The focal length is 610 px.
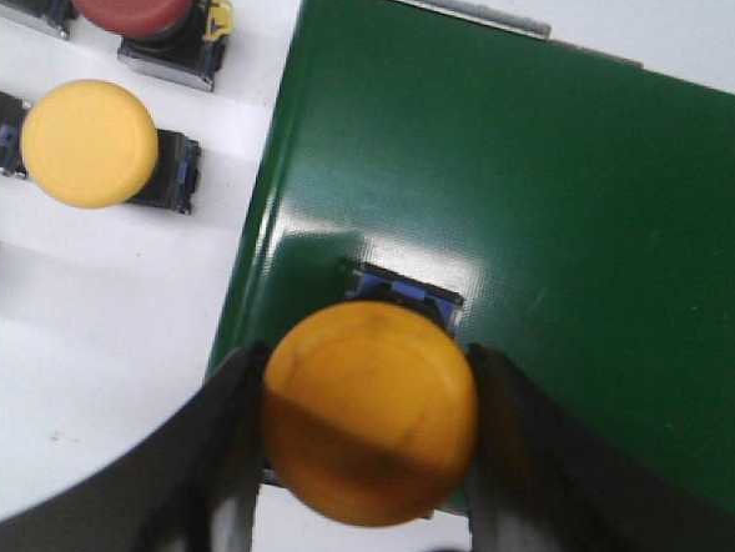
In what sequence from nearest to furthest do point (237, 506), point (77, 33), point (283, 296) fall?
point (237, 506) → point (283, 296) → point (77, 33)

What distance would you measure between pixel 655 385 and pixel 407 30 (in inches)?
5.44

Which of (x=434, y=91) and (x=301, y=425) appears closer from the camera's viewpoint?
(x=301, y=425)

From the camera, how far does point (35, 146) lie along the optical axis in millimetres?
180

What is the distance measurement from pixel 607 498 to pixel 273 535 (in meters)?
0.226

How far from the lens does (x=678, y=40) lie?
273 millimetres

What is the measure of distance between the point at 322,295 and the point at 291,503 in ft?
0.387

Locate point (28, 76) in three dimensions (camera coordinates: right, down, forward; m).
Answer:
(-0.139, -0.082, 0.252)

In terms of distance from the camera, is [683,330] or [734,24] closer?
[683,330]

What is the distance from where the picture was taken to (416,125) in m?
0.193

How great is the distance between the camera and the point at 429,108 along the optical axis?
19.3 centimetres

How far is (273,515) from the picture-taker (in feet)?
0.871

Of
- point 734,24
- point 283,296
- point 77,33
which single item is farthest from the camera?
point 734,24

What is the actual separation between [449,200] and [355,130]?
0.037 meters

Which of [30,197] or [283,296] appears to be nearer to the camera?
[283,296]

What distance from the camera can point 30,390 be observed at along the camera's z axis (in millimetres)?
255

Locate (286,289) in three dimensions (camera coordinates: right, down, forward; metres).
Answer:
(-0.025, 0.004, 0.191)

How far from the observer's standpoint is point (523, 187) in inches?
7.74

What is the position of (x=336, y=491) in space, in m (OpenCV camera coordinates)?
(-0.005, 0.035, 0.103)

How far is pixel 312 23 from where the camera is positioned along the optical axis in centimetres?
19.1

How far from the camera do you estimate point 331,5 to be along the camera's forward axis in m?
0.190

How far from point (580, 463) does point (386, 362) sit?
0.120ft
